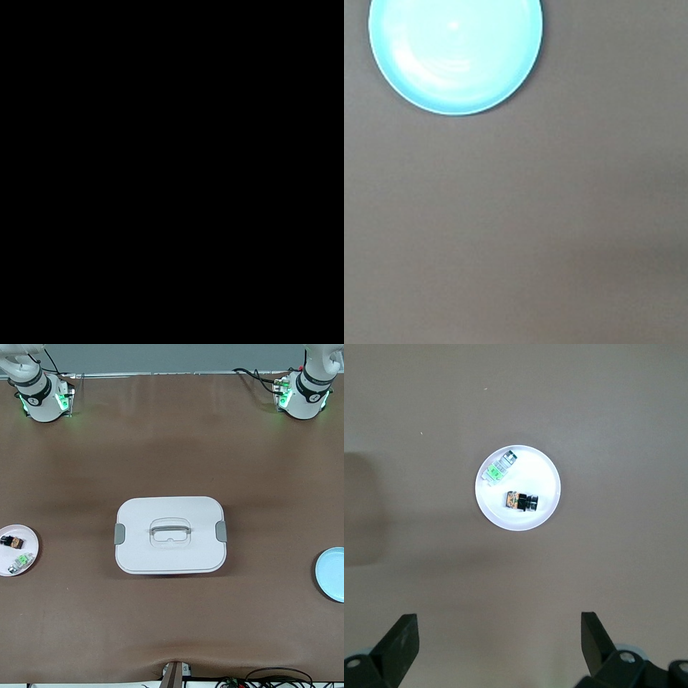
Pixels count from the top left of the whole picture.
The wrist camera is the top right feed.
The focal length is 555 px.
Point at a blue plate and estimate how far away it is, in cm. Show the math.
Location: (455, 25)
Edges: (369, 25), (543, 25)
Size in the image = 543 - 369 = 174 px
Real size ≈ 18.7 cm
Distance from the camera = focal length × real size / size in the image = 555 × 18.7 / 174 = 59.6 cm
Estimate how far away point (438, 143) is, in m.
0.63
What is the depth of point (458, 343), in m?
0.67
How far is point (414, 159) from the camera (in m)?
0.63
